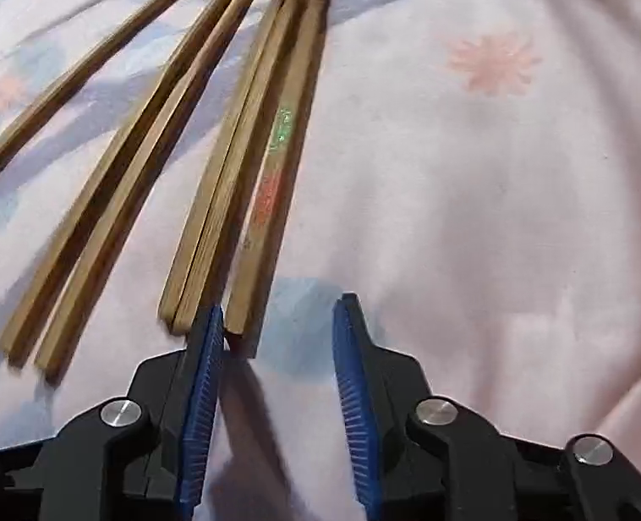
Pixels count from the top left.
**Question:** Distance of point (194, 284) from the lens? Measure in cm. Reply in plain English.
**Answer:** Point (194, 284) has a depth from the camera of 13.8 cm.

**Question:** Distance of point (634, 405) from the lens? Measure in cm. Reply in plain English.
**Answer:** Point (634, 405) has a depth from the camera of 11.3 cm.

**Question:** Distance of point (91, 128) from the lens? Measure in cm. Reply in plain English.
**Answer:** Point (91, 128) has a depth from the camera of 17.2 cm.

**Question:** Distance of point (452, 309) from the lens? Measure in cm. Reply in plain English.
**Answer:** Point (452, 309) has a depth from the camera of 13.1 cm.

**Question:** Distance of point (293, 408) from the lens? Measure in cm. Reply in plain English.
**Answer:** Point (293, 408) has a depth from the camera of 12.5 cm.

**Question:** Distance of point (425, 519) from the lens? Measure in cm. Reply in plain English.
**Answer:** Point (425, 519) has a depth from the camera of 7.0 cm.

